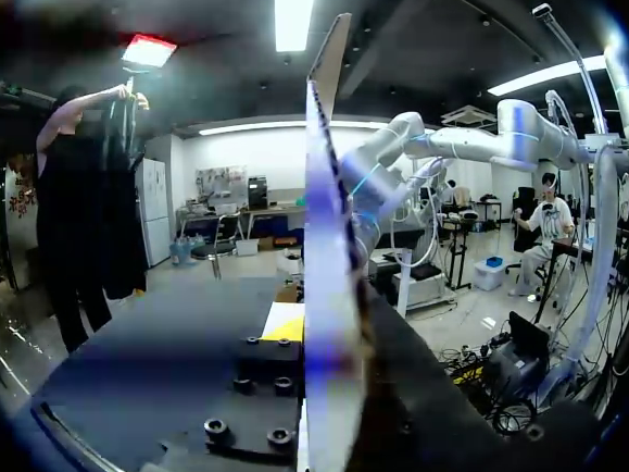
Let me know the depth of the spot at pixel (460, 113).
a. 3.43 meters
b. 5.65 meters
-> a
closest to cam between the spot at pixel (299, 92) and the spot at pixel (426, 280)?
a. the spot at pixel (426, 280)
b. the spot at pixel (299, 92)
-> a
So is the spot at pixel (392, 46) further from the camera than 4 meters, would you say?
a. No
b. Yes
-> a
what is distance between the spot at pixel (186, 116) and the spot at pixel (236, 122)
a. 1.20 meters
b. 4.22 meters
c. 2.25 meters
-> a
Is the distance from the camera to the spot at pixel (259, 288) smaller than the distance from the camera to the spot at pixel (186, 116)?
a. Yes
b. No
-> a
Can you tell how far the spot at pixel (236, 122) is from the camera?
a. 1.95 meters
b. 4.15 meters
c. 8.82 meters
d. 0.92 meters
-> b
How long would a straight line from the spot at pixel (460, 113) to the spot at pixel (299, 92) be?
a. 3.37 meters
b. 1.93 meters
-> a
